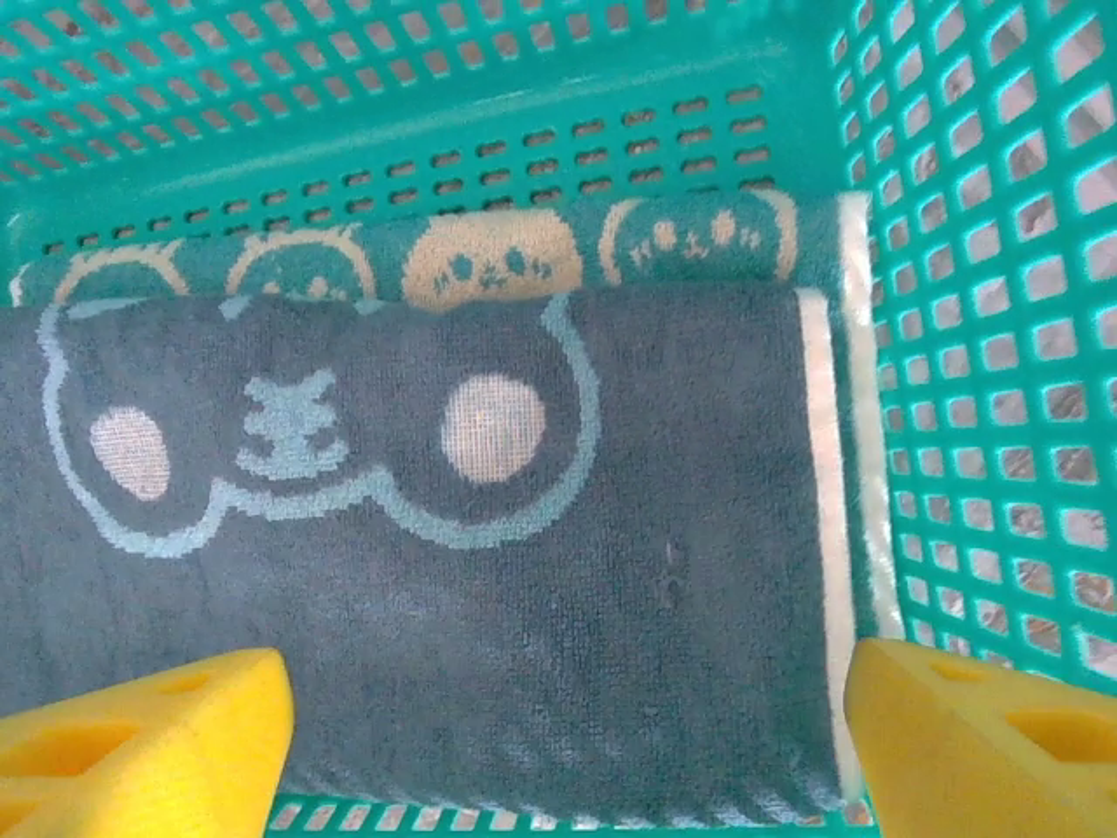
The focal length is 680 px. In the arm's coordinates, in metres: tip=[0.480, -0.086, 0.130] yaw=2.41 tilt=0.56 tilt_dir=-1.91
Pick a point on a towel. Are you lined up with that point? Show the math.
Towel: at (533, 536)
Going straight down, the gripper lands at: (635, 587)
Error right in the picture ≈ -0.024 m
Error up in the picture ≈ 0.012 m
Picture right, in the arm's axes = (cos(yaw), sin(yaw)) = (cos(2.41), sin(2.41)) = (-0.744, 0.668)
Picture up, in the arm's axes = (-sin(yaw), cos(yaw)) = (-0.668, -0.744)
Move = error right × picture right + error up × picture up = -0.024 × (-0.744, 0.668) + 0.012 × (-0.668, -0.744) = (0.010, -0.025) m
New position = tip + move = (0.480, -0.086) + (0.010, -0.025) = (0.490, -0.111) m
Length of the move = √(0.010² + (-0.025)²) = 0.027 m
Lined up (within 0.02 m)? 0.027 ≥ 0.02, so no
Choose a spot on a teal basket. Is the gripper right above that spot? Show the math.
Teal basket: at (161, 121)
Going straight down, the gripper lands at: (635, 587)
Error right in the picture ≈ -0.141 m
Error up in the picture ≈ 0.136 m
Picture right, in the arm's axes = (cos(yaw), sin(yaw)) = (cos(2.41), sin(2.41)) = (-0.744, 0.668)
Picture up, in the arm's axes = (-sin(yaw), cos(yaw)) = (-0.668, -0.744)
Move = error right × picture right + error up × picture up = -0.141 × (-0.744, 0.668) + 0.136 × (-0.668, -0.744) = (0.014, -0.195) m
New position = tip + move = (0.480, -0.086) + (0.014, -0.195) = (0.494, -0.281) m
Length of the move = √(0.014² + (-0.195)²) = 0.196 m
Lined up (within 0.02 m)? 0.196 ≥ 0.02, so no
